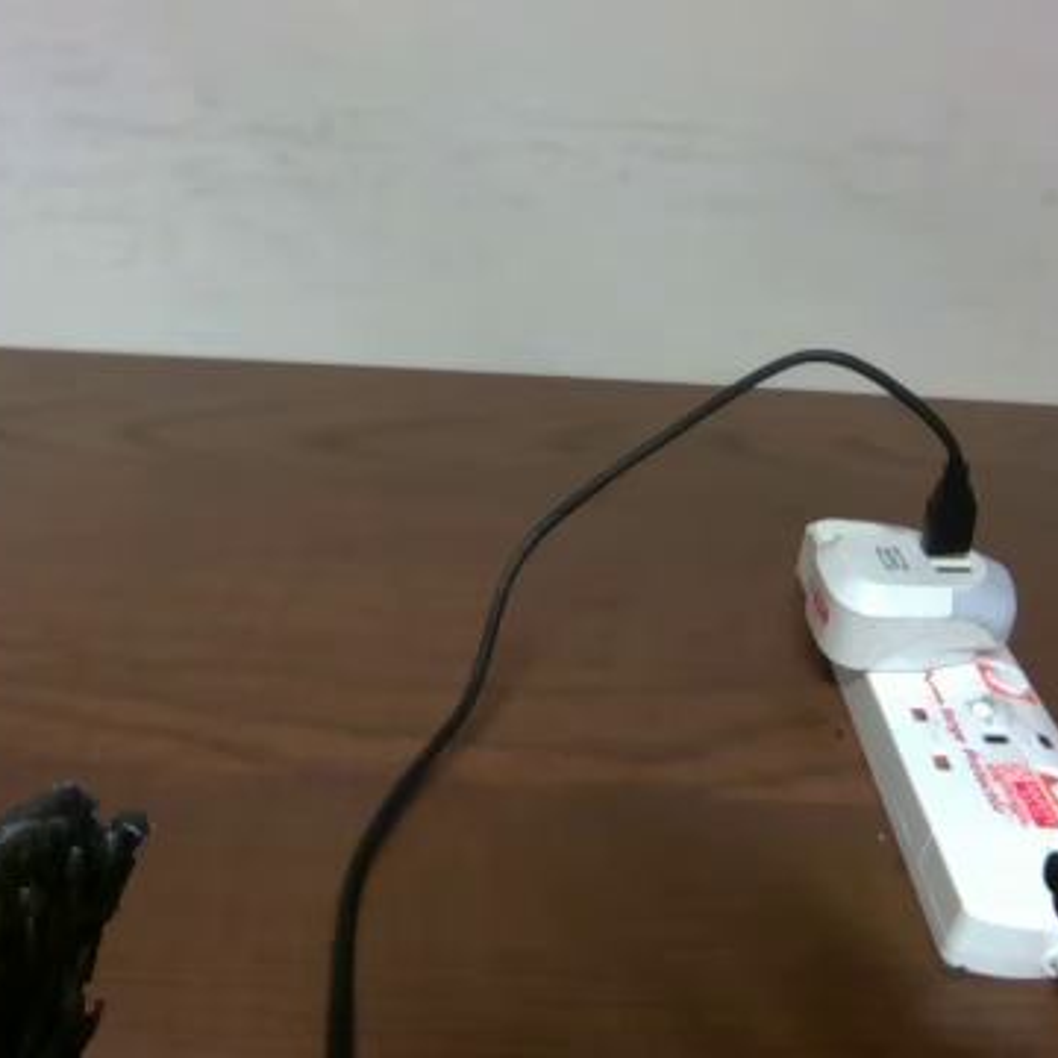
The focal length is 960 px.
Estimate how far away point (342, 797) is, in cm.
31.7
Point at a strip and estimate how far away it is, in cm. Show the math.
Location: (968, 768)
Endpoints: (880, 525), (1054, 978)
Size in pixels = sqrt((1054 - 880)^2 + (978 - 525)^2) = 485 px
Actual size ≈ 15.8 cm
Distance = focal length * actual size / size in pixels = 960 * 15.8 / 485 = 31.3 cm
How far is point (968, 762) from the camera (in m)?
0.307
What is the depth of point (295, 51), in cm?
53.2
